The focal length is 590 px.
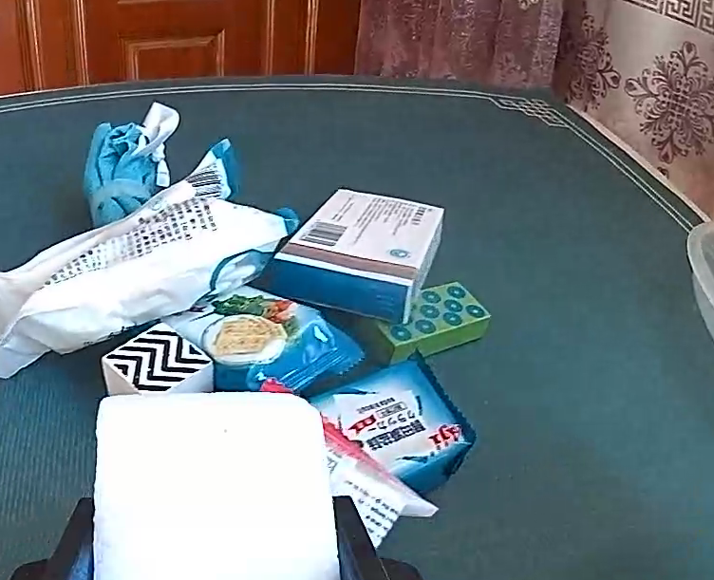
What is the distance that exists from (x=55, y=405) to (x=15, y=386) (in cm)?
2.3

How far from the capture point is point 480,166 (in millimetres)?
456

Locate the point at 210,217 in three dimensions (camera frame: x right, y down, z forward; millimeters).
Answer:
(-53, -27, 211)

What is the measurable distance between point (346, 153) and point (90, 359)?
0.263 m

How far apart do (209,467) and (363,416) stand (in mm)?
116

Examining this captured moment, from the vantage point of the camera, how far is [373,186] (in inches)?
15.65

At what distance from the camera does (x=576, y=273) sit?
36.0 cm

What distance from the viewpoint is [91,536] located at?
0.089 m

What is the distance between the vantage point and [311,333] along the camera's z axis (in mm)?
220

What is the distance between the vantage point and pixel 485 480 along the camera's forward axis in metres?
0.223

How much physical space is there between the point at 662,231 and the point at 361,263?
314 mm

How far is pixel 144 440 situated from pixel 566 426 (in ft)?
0.684

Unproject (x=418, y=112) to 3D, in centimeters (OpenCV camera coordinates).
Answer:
(6.2, -16.5, 52.9)

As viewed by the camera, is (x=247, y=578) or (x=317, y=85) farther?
(x=317, y=85)

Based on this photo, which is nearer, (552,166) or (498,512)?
(498,512)

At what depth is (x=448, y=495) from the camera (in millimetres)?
214

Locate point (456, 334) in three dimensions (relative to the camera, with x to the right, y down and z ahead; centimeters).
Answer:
(4.7, 2.0, 27.5)

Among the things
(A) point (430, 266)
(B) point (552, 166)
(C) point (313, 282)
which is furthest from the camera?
(B) point (552, 166)

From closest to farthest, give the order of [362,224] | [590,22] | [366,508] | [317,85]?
[366,508], [362,224], [317,85], [590,22]

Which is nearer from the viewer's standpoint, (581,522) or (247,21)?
(581,522)

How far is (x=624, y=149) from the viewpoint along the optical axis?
58.0 centimetres

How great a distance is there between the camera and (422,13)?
2.320ft

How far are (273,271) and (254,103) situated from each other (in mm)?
277
